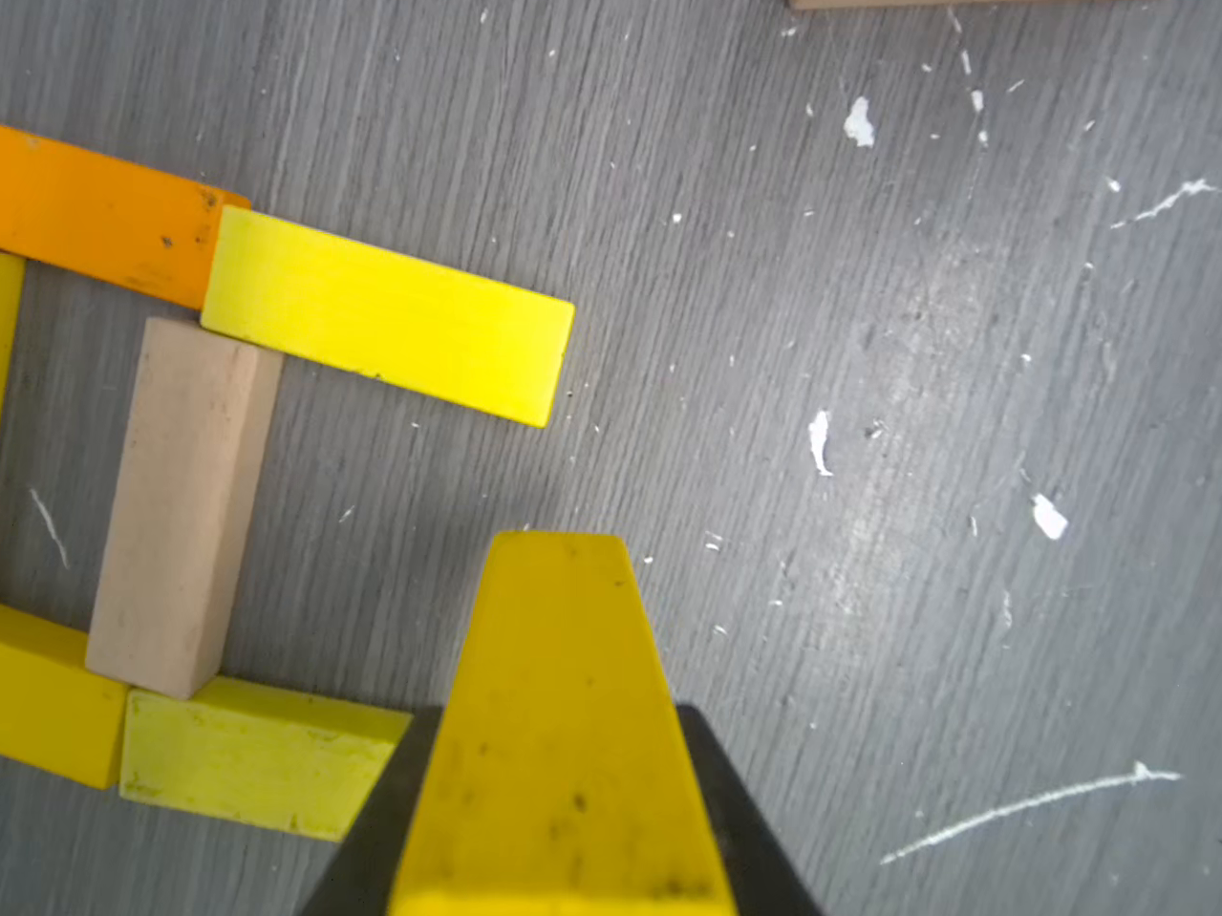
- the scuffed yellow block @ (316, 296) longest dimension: 0.088 m
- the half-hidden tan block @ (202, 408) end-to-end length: 0.086 m
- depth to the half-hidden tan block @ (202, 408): 0.158 m
